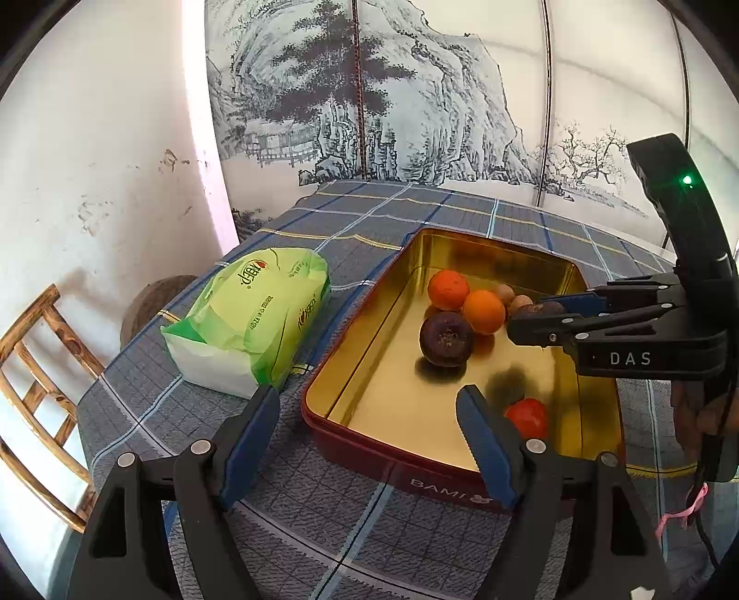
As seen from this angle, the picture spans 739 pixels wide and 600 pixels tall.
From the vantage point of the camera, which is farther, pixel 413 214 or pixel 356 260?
pixel 413 214

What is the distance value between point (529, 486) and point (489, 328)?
17.3 centimetres

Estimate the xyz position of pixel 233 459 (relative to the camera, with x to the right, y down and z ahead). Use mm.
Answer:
(-38, 41, 66)

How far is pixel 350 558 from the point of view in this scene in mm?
106

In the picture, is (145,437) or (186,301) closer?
(145,437)

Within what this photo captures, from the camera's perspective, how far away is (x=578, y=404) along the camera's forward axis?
16.6 cm

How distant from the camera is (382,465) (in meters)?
0.12

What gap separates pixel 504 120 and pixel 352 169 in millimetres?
439

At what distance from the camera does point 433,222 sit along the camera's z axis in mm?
432

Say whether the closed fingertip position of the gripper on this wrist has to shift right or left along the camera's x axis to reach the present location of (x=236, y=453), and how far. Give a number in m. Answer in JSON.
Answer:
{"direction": "left", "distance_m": 0.038}

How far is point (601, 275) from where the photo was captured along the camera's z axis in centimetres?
31.0

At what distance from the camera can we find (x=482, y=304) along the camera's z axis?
21.5 cm

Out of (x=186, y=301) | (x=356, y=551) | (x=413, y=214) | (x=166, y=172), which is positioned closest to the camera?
(x=356, y=551)

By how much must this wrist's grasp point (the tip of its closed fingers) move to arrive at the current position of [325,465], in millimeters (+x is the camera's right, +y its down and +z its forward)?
(-25, 56, 20)

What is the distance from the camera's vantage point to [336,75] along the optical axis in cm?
54.3

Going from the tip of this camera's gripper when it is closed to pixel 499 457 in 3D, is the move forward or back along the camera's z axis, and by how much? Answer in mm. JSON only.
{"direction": "back", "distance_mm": 61}

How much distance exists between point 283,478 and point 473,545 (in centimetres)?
11.5

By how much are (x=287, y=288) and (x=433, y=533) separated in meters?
0.19

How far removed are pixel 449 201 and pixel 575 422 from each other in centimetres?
48.9

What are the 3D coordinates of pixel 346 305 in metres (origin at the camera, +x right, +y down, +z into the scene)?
(-0.019, -0.008, 0.262)

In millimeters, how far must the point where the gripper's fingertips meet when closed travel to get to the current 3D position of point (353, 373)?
75

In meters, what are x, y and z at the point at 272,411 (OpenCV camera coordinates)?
(-0.036, 0.037, 0.099)

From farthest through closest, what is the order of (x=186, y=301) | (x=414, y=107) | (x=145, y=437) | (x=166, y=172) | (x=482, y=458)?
1. (x=166, y=172)
2. (x=414, y=107)
3. (x=186, y=301)
4. (x=145, y=437)
5. (x=482, y=458)

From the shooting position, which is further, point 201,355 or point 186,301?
point 186,301

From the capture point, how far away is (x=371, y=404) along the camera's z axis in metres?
0.19

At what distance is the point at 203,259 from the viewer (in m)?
0.90

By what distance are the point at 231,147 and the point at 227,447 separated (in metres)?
0.96
